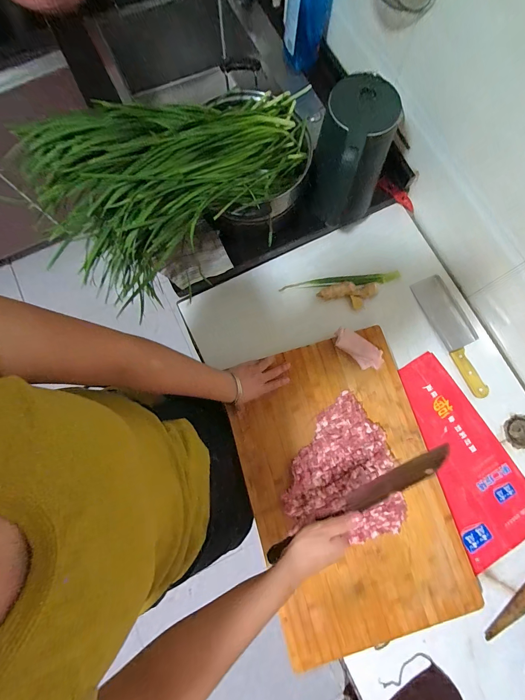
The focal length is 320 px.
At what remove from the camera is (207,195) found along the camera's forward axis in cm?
50.7

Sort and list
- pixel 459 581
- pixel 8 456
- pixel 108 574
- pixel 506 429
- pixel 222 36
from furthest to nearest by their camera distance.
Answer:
pixel 222 36 > pixel 506 429 > pixel 459 581 > pixel 108 574 > pixel 8 456

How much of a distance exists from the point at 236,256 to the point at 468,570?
0.77m

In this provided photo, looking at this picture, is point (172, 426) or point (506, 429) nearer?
point (172, 426)

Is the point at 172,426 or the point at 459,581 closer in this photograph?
the point at 172,426

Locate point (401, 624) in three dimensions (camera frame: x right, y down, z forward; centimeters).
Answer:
(25.9, 50.3, 56.0)

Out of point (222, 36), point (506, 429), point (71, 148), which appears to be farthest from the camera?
point (222, 36)

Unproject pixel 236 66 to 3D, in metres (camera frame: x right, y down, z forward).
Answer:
(-0.044, -0.537, 0.599)

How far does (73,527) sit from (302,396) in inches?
18.97

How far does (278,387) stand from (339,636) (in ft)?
1.52

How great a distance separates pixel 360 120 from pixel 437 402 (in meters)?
0.56

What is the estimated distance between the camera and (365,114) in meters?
0.49

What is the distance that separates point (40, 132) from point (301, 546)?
2.224 ft

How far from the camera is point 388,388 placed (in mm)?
647

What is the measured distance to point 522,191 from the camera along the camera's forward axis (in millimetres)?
580

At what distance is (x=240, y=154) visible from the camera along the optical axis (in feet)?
1.78

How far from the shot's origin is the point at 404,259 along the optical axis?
72.1 centimetres

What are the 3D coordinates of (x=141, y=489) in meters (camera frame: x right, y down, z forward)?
(-0.116, 0.136, 0.318)

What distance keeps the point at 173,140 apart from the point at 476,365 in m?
0.72

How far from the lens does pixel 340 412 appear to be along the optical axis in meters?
0.64

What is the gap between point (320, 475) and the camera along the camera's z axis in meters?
0.60

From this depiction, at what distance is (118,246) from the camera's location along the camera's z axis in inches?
20.12

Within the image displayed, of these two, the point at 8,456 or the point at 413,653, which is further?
the point at 413,653
